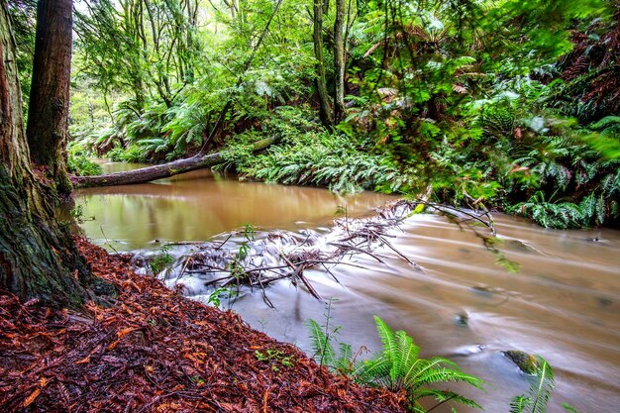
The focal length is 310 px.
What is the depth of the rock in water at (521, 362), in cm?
216.8
